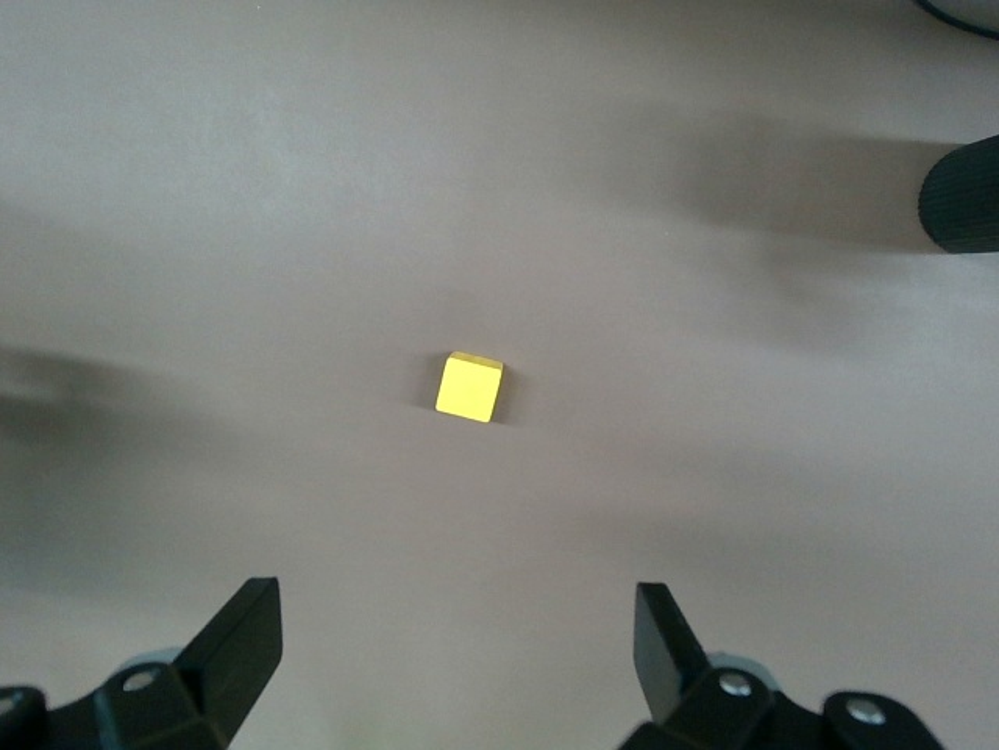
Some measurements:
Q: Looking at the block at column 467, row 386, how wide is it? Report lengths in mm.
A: 52 millimetres
